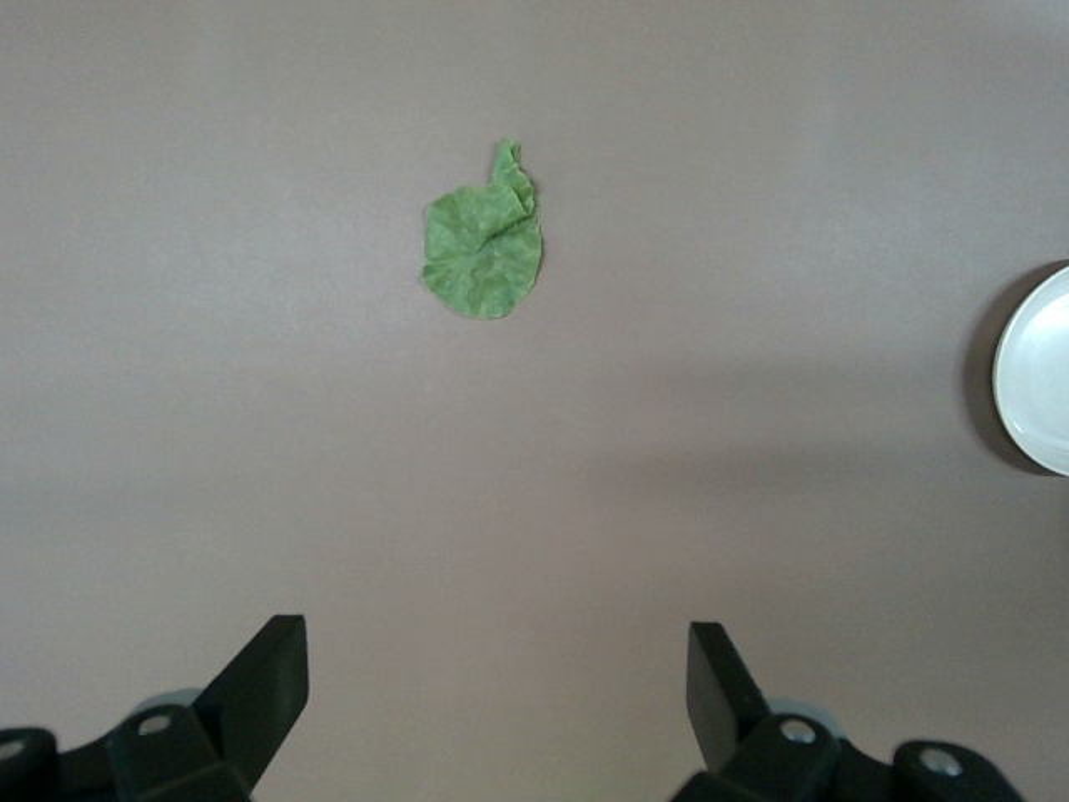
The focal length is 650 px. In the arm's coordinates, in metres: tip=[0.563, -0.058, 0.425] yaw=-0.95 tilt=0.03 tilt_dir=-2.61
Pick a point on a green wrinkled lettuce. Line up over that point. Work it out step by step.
Green wrinkled lettuce: pixel (485, 234)
Spot straight below the gripper: (530, 422)
Gap right in the image ≈ -0.036 m
Gap up in the image ≈ 0.166 m
Image right, in the arm's axes = (cos(yaw), sin(yaw)) = (cos(-0.95), sin(-0.95)) = (0.582, -0.813)
Image up, in the arm's axes = (-sin(yaw), cos(yaw)) = (0.813, 0.582)
Move = gap right × image right + gap up × image up = -0.036 × (0.582, -0.813) + 0.166 × (0.813, 0.582) = (0.114, 0.126) m
New position = tip + move = (0.563, -0.058) + (0.114, 0.126) = (0.677, 0.068) m
Length of the move = √(0.114² + 0.126²) = 0.170 m
Lined up to begin with (within 0.02 m)? 0.170 ≥ 0.02, so no
